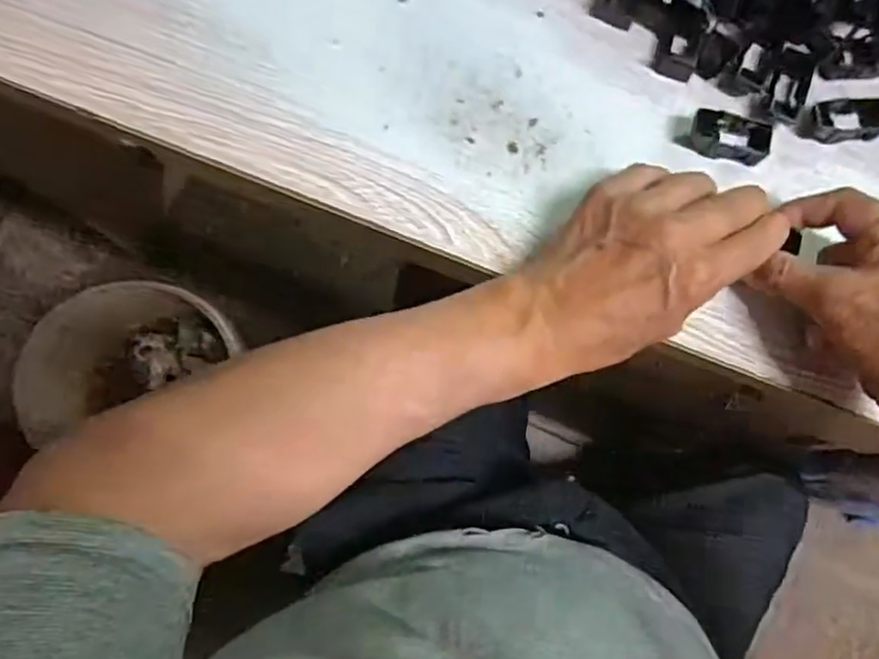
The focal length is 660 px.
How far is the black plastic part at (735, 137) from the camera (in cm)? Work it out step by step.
Opposite edges: (689, 129), (771, 145)
Physical size ≈ 5.1 cm
Apparent size = √((771 − 689)² + (145 − 129)²) = 84 px
Depth = focal length × physical size ÷ apparent size = 660 × 5.1 ÷ 84 = 40.1 cm
